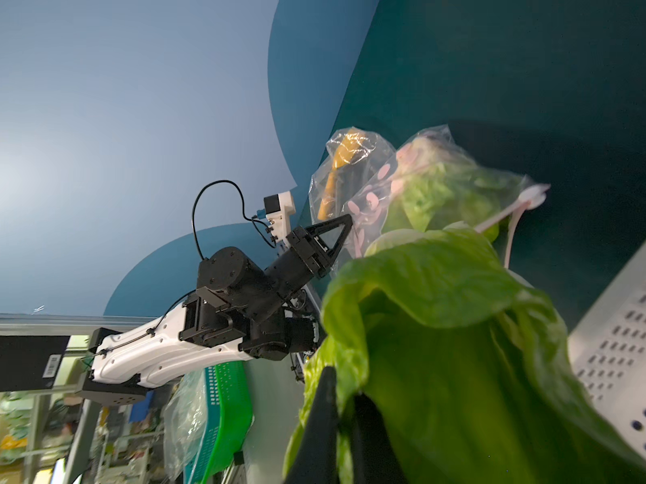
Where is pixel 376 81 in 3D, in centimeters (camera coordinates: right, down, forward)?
(11.3, -31.4, 54.9)

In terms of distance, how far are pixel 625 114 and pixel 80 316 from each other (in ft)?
3.381

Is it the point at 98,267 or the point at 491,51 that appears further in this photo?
the point at 98,267

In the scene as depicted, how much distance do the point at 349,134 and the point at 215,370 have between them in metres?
0.714

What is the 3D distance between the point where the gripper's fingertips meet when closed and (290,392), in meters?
0.606

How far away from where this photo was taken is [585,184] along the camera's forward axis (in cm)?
23.8

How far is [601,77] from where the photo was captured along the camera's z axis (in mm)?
237

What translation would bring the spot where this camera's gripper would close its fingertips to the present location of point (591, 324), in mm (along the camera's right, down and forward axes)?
(159, 1, 64)

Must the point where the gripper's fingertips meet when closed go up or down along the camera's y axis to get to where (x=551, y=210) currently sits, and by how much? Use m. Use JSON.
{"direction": "up", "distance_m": 0.075}

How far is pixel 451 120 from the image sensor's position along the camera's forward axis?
37.3 centimetres

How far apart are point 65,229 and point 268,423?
2.045 ft

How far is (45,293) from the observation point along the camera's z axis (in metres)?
0.654

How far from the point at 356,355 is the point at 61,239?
0.794 metres

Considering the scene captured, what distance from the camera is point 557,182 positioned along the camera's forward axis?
0.256m

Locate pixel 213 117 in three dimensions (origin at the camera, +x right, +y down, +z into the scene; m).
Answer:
(-0.253, -0.272, 0.628)

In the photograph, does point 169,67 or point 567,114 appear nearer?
point 567,114

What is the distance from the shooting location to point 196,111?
0.609 m

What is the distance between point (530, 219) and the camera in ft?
0.891

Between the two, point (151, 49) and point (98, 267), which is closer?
point (151, 49)

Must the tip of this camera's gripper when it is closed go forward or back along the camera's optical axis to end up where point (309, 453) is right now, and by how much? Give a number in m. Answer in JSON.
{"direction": "back", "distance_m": 0.035}

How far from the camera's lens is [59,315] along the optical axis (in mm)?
687

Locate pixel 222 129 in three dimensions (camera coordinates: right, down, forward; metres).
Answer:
(-0.238, -0.253, 0.646)

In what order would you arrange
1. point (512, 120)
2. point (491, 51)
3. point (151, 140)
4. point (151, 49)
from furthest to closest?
point (151, 140) > point (151, 49) > point (491, 51) > point (512, 120)

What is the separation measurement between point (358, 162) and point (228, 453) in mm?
801

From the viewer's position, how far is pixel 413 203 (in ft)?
1.028

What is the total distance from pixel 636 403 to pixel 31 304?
100.4 cm

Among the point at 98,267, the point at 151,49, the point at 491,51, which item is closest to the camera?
the point at 491,51
